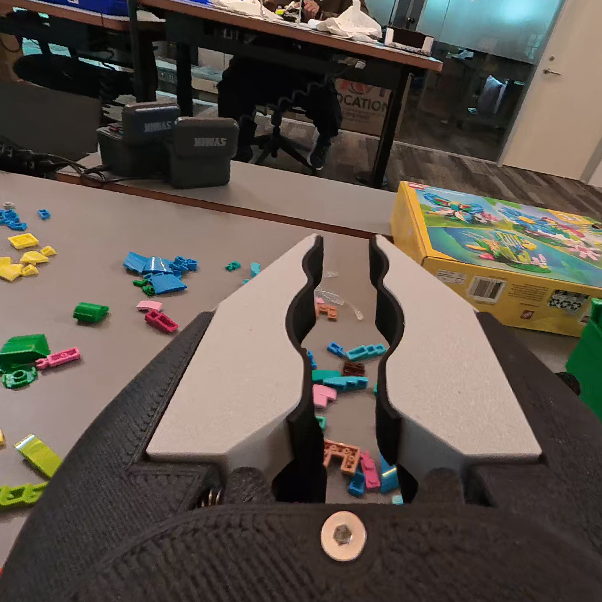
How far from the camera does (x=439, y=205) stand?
0.40 m

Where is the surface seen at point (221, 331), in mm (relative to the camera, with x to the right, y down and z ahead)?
(-17, 6, 94)

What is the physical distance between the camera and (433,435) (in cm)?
6.6

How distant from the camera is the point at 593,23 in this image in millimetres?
2774

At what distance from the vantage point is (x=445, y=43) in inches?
120.34

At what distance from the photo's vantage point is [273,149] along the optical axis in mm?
2489

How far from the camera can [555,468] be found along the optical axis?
0.06m

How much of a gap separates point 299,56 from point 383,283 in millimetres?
1628

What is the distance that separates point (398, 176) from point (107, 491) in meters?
3.11

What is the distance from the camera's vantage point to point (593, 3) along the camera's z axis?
268.9 centimetres

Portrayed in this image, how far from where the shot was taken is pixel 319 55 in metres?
1.48

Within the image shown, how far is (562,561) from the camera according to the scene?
46 millimetres

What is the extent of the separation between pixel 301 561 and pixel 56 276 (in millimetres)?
345

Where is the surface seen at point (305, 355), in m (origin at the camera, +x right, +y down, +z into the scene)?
(0.002, 0.011, 0.085)

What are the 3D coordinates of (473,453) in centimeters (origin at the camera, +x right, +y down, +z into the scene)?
(3.0, 2.5, 6.3)
